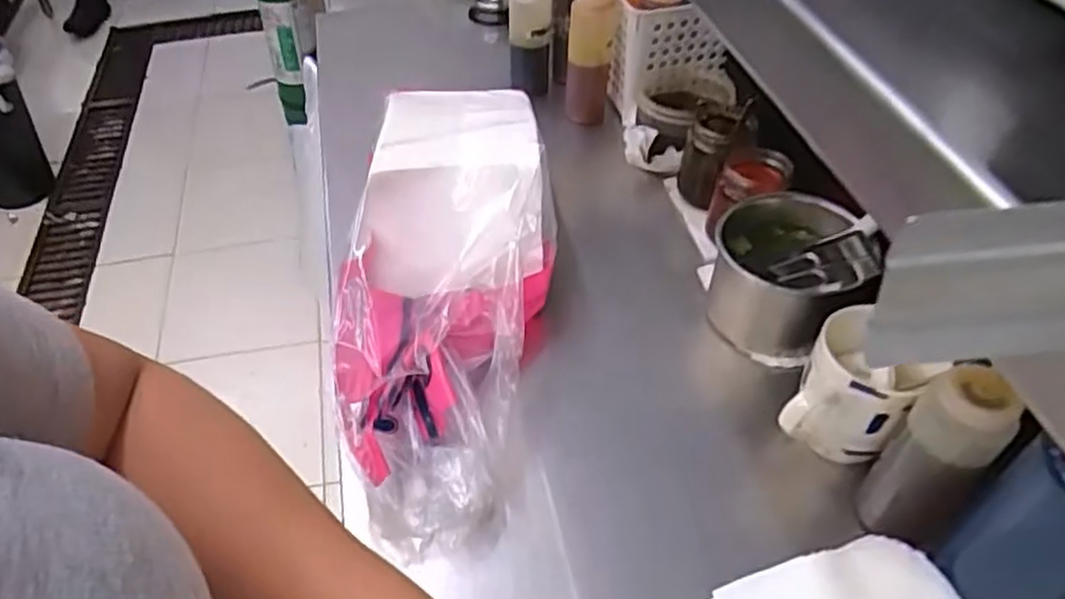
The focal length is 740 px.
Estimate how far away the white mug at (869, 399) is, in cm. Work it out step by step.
Edge pixels: (874, 307), (785, 432)
Real span ≈ 10.9 cm
Span in pixels = √((874 − 785)² + (432 − 307)²) = 153 px
Distance = focal length × real span / span in pixels = 740 × 10.9 / 153 = 52.7 cm
